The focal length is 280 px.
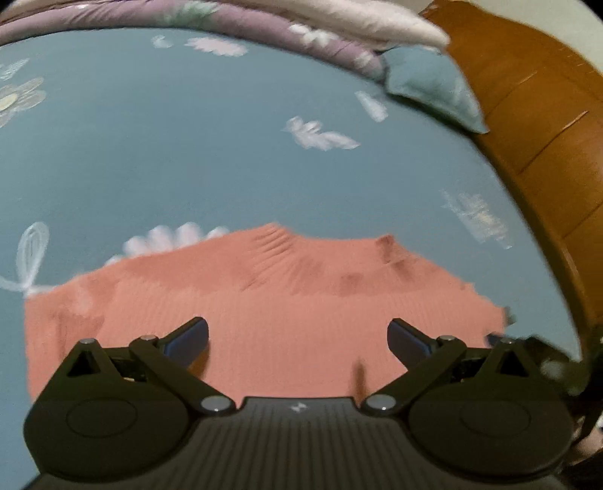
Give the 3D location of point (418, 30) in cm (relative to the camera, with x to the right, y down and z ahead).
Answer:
(38.9, -72.9, 62.7)

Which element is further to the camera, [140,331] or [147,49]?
[147,49]

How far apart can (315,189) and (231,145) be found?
11.4 cm

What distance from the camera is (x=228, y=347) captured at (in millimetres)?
165

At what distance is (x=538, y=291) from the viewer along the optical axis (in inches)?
17.64

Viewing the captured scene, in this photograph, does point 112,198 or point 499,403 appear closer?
point 499,403

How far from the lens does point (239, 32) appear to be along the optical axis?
57.2 centimetres

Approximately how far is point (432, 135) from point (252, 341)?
726 mm

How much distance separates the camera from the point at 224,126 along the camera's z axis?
12.91 inches

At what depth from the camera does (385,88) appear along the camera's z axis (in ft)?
2.458

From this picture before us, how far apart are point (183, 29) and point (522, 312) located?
1.002 meters

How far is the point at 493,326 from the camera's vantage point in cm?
29.0

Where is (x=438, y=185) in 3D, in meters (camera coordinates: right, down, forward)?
(0.267, -0.135, 0.478)

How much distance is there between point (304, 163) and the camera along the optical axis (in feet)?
1.124

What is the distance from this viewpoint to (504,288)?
38.3 cm

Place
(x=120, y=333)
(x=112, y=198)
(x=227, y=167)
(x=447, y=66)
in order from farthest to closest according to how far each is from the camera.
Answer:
(x=447, y=66) → (x=227, y=167) → (x=112, y=198) → (x=120, y=333)

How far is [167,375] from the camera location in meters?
0.070

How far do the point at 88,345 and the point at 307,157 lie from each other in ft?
1.087

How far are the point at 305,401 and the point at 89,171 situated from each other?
28.6 centimetres

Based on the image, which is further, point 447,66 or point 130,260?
point 447,66

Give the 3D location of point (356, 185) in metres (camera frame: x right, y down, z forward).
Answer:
(0.077, -0.094, 0.360)

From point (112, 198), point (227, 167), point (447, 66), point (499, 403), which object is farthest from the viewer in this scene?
point (447, 66)

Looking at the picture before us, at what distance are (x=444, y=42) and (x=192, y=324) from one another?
108.4 centimetres
